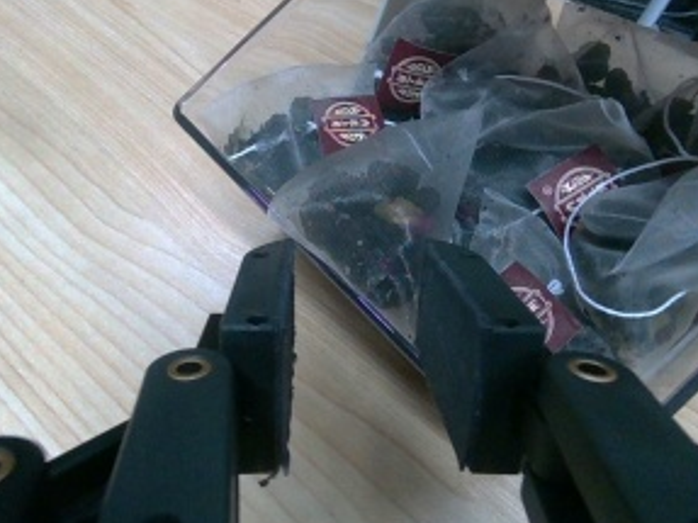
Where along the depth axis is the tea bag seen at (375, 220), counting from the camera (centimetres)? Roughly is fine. approximately 13 centimeters
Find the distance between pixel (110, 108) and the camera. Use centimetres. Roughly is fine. approximately 24 centimeters
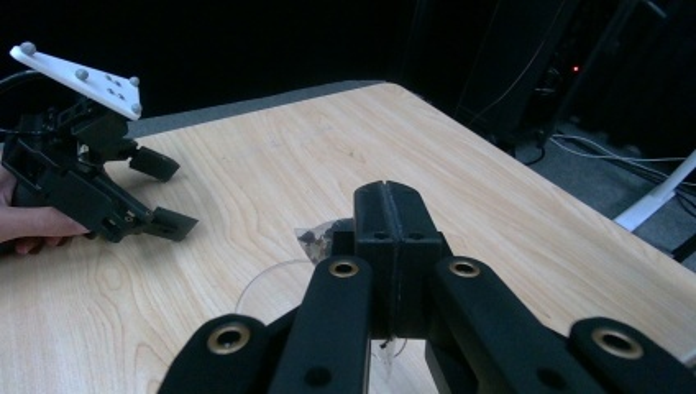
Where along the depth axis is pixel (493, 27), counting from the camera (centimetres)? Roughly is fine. approximately 122 centimeters
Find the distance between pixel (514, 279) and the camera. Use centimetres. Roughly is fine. approximately 33 centimeters
